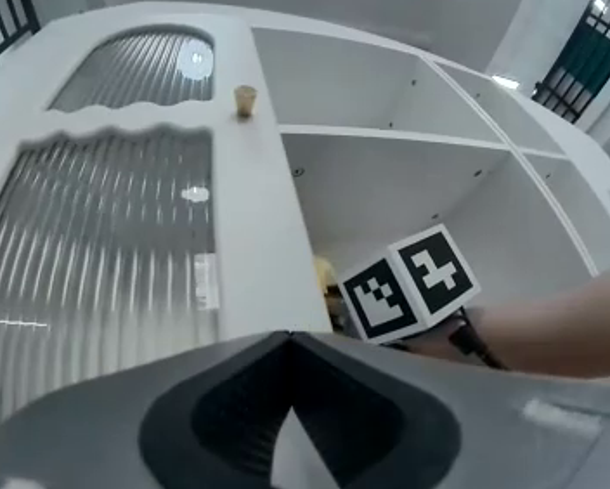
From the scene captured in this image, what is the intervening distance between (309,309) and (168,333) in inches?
2.99

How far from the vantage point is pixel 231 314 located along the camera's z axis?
0.134 metres

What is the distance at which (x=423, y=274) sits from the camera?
18.2 cm

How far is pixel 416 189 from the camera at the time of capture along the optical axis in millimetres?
382

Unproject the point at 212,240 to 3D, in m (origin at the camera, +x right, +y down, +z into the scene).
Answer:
(-0.056, -0.002, 0.154)

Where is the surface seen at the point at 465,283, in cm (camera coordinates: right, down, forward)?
(12.2, 3.3, 18.7)

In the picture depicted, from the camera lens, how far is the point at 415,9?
2290 millimetres

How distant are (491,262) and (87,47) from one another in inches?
28.39

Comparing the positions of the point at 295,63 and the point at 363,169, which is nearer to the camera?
the point at 363,169

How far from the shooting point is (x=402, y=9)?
2276 millimetres

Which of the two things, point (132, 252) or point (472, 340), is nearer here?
point (132, 252)

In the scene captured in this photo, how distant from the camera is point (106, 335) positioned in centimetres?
11.5

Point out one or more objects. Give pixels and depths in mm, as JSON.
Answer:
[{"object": "brass knob", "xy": [243, 99], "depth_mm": 194}]

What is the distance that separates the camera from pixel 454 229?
49.1 centimetres

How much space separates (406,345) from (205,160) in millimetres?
228

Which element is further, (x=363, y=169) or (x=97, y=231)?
(x=363, y=169)

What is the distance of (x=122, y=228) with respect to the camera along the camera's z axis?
0.469ft

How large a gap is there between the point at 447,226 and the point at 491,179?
5.38 inches
